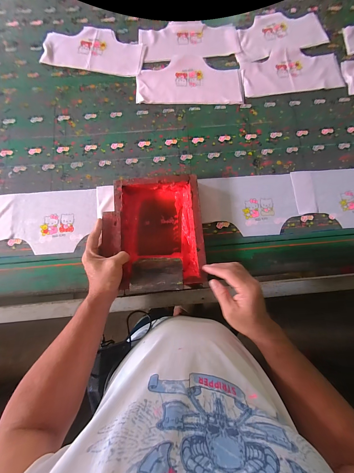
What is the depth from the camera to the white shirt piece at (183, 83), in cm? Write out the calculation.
Opposite edges: (136, 80), (241, 80)
True size across the view ≈ 31.8 cm
Apparent size = 241 - 136 = 105 px
Focal length ≈ 210 px
Distance from the camera = focal length · true size / apparent size = 210 · 31.8 / 105 = 63.6 cm
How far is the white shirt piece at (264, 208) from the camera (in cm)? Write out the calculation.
Opposite edges: (200, 208), (315, 200)
True size across the view ≈ 30.7 cm
Apparent size = √((315 - 200)² + (208 - 200)²) = 115 px
Distance from the camera = focal length · true size / apparent size = 210 · 30.7 / 115 = 56.1 cm
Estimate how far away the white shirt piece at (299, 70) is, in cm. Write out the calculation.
Opposite edges: (241, 76), (339, 65)
True size across the view ≈ 30.0 cm
Apparent size = √((339 - 241)² + (76 - 65)²) = 99 px
Distance from the camera = focal length · true size / apparent size = 210 · 30.0 / 99 = 63.6 cm
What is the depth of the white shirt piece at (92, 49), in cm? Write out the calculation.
Opposite edges: (43, 41), (143, 57)
True size across the view ≈ 31.3 cm
Apparent size = √((143 - 43)² + (57 - 41)²) = 101 px
Distance from the camera = focal length · true size / apparent size = 210 · 31.3 / 101 = 65.1 cm
